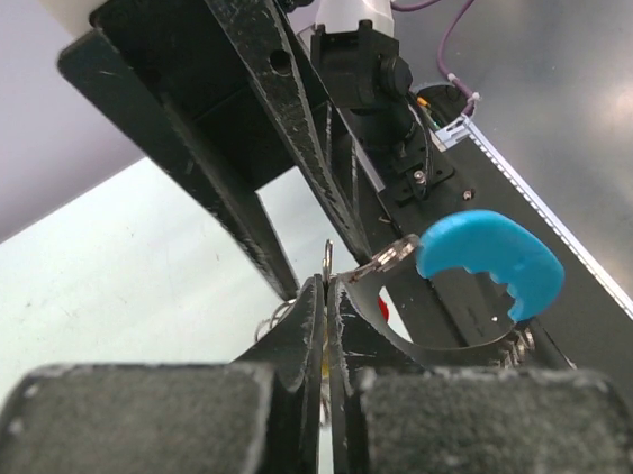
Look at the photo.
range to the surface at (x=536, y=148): 17.2 in.
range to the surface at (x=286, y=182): 22.0 in.
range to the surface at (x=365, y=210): 19.7 in.
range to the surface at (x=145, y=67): 6.2 in.
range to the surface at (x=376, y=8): 15.3 in.
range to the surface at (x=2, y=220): 31.8 in.
